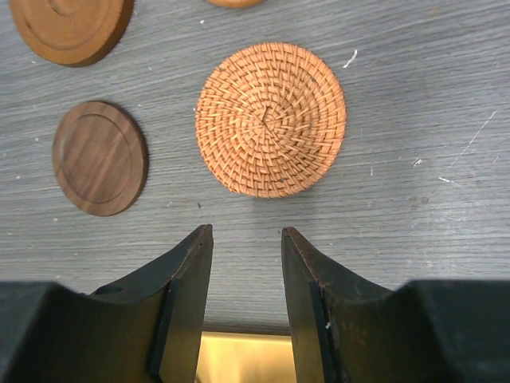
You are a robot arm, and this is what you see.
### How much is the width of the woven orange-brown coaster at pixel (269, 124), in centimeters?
9.8

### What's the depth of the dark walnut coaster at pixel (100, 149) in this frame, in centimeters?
24.1

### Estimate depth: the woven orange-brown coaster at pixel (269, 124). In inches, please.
7.8

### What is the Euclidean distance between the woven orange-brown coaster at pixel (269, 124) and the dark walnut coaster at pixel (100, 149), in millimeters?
136

